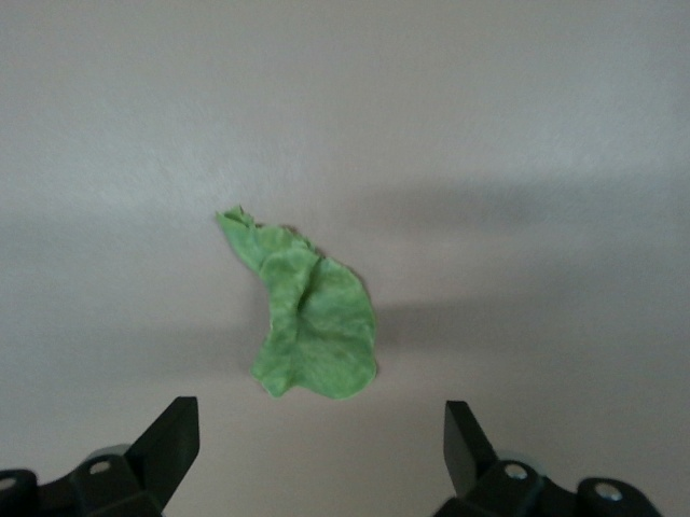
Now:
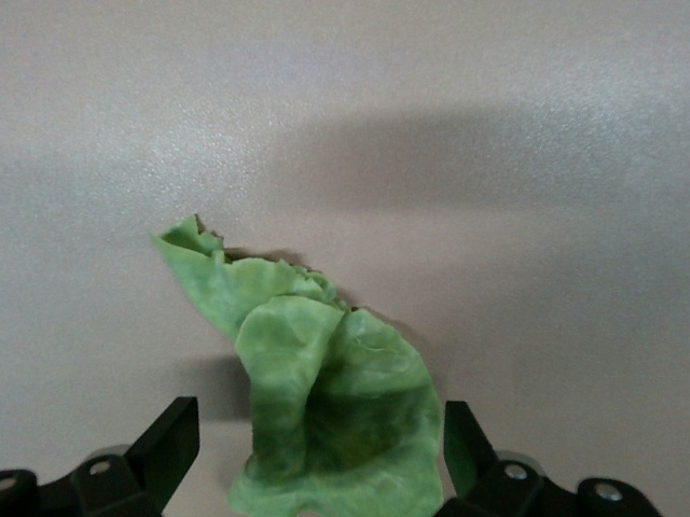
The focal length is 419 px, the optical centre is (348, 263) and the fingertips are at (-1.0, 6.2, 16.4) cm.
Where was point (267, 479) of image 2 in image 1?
[275, 346]
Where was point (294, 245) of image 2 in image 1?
[294, 223]
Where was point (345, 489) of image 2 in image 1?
[318, 353]
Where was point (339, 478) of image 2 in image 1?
[315, 346]
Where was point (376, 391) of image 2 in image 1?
[337, 302]
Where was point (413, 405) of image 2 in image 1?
[358, 313]
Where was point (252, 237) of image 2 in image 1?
[270, 217]
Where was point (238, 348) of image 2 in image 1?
[261, 275]
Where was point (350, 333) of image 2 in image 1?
[322, 269]
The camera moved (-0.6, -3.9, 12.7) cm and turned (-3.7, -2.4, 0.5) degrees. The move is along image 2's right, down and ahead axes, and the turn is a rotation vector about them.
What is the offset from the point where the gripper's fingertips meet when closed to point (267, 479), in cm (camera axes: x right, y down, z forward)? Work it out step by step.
In image 1: (275, 346)
Lens distortion: small
With the camera's turn undone = (275, 346) rotated by (3.7, 2.4, -0.5) degrees = (294, 318)
Disparity in y = 318 - 479 = -161 px
Pixels from centre = 318 - 263 = 55 px
Depth = (focal length × move down - pixels from centre × move ahead) / disparity = (419 × (-3.9) - 55 × 12.7) / (-161) = (-1634.1 - 698.5) / (-161) = -2332.6 / (-161) = 14.5 cm
Right of the camera = (x - centre x) × depth / focal length = (267 - 348) × 14.5 / 419 = -2.8 cm
Down from the camera = (y - centre y) × depth / focal length = (479 - 263) × 14.5 / 419 = 7.5 cm
From the fingertips = (right, down, depth) - fingertips = (-2.8, 7.5, 14.5) - (-1.0, 6.2, 16.4) = (-1.8, 1.3, -1.9) cm
Between the fingers? maybe
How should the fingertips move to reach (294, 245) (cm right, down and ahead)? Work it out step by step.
In image 1: (294, 223)
Lens distortion: small
With the camera's turn undone = (294, 223) rotated by (3.7, 2.4, -0.5) degrees = (311, 196)
Disparity in y = 196 - 245 = -49 px
Pixels from centre = 196 - 263 = -67 px
Depth = (focal length × move down - pixels from centre × move ahead) / disparity = (419 × (-3.9) - (-67) × 12.7) / (-49) = (-1634.1 - (-850.9)) / (-49) = -783.2 / (-49) = 16.0 cm
Right of the camera = (x - centre x) × depth / focal length = (294 - 348) × 16.0 / 419 = -2.1 cm
Down from the camera = (y - centre y) × depth / focal length = (245 - 263) × 16.0 / 419 = -0.7 cm
From the fingertips = (right, down, depth) - fingertips = (-2.1, -0.7, 16.0) - (-1.0, 6.2, 16.4) = (-1.1, -6.9, -0.4) cm
Between the fingers? no
